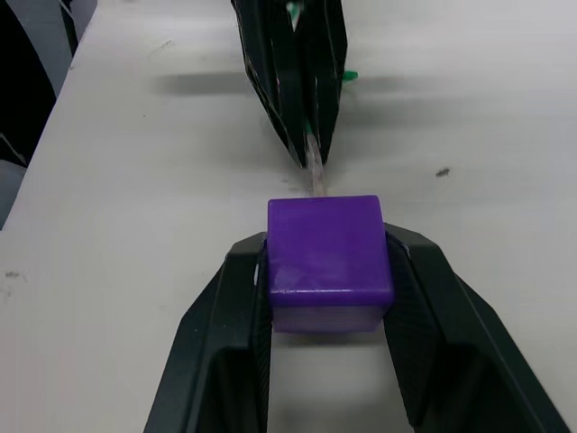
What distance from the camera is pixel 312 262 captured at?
0.080m

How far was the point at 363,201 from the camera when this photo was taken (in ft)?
0.293

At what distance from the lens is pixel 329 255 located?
0.081 metres

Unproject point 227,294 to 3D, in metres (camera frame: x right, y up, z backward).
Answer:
(-0.012, -0.015, -0.067)

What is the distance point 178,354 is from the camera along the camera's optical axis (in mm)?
60

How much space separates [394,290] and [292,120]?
2.36 inches

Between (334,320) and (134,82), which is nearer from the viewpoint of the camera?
(334,320)

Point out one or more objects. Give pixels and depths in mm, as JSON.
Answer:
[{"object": "purple cube", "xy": [329, 248], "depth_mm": 82}]

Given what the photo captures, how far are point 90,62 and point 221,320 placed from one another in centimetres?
16.1

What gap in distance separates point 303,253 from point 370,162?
0.059 metres

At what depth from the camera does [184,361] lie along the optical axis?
0.059 meters

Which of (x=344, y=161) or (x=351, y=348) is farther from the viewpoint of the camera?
(x=344, y=161)

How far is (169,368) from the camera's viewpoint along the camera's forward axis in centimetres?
5.8

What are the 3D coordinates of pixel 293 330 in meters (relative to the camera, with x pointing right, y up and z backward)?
(0.001, -0.030, -0.090)

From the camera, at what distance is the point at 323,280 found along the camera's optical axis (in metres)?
0.078

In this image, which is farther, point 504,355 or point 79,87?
point 79,87

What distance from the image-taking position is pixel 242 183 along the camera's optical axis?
126 millimetres

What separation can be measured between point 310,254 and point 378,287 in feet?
0.054
